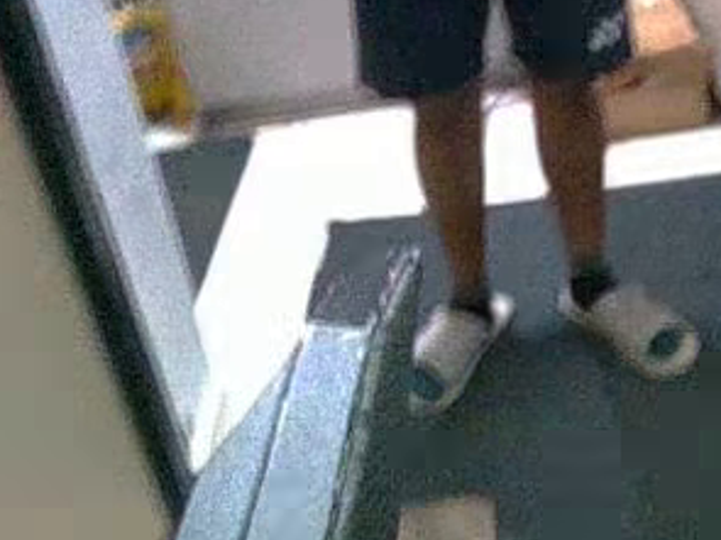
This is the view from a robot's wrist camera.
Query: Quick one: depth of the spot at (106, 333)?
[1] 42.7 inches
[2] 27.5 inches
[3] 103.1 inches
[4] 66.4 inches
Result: 1
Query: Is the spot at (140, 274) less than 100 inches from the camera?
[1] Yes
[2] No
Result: 1
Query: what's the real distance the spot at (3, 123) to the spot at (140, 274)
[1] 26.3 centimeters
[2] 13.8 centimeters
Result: 1
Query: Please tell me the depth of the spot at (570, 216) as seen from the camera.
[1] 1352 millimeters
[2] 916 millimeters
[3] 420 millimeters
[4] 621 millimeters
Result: 1
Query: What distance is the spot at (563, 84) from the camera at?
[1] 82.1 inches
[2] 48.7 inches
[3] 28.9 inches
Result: 2
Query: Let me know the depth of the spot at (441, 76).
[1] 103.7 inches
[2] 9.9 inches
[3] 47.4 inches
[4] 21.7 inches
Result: 3
